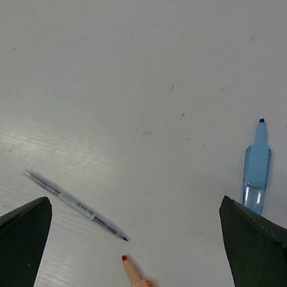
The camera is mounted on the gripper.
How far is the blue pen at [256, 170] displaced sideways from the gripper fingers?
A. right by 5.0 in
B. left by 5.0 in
A

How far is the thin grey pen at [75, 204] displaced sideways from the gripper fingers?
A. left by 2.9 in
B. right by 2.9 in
A

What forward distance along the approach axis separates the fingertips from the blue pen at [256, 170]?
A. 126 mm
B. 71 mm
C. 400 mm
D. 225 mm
A

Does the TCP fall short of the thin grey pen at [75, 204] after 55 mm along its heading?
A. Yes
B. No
A

